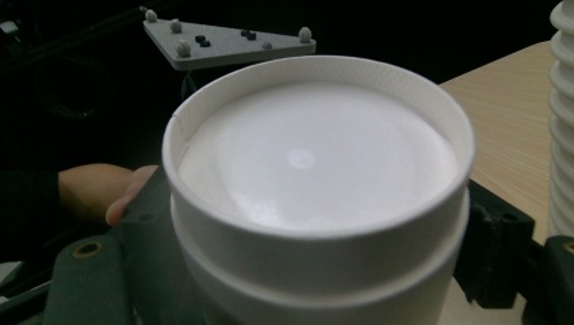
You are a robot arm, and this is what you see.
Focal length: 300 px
Q: Can you tell me which is farther away, point [538, 239] or the cup at [314, 197]?
A: point [538, 239]
Q: So how far away from us is point [46, 195] in this picture, in metres? Number only.
A: 0.358
Q: Which is closer to where the photo was taken from, point [88, 113] or point [302, 132]?
A: point [302, 132]
Q: Let me know the depth of point [260, 123]. Give it in metres. Number only.
A: 0.080
Q: Are the camera and point [362, 186] less than 0.14 m apart? Return a boolean.
A: True
Q: Tell me the distance from the viewpoint to point [336, 142]. Give it in metres. Number only.
A: 0.074
Q: From the cup at [314, 197], how far is point [538, 239], in metres? Number only.
A: 0.228
